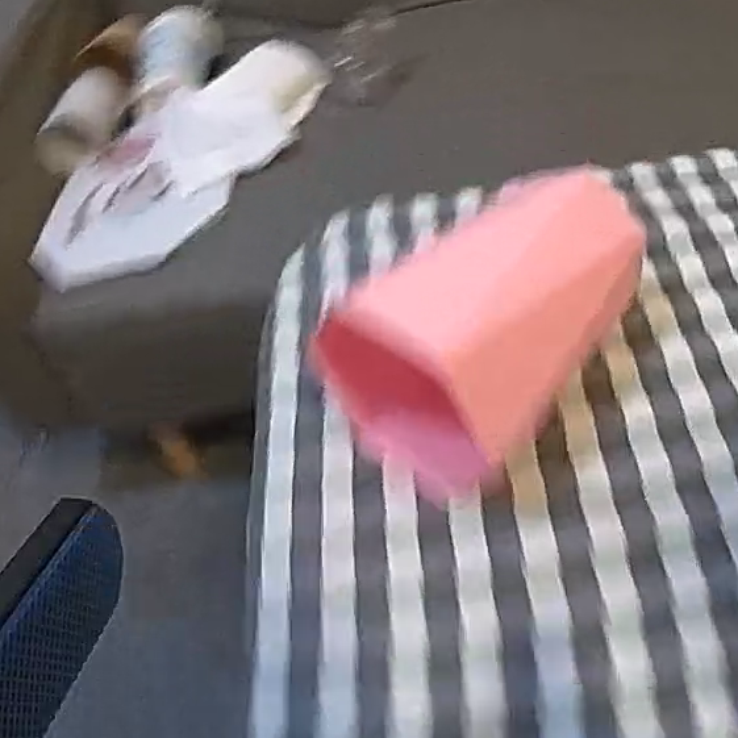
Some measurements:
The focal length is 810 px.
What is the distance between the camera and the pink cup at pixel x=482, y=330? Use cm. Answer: 20.5 cm
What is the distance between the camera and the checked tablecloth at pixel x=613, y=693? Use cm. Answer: 18.1 cm
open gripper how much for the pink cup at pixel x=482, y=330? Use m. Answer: 0.058 m
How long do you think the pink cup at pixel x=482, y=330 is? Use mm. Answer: 109 mm
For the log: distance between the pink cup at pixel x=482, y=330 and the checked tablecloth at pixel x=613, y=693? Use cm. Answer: 9.9 cm
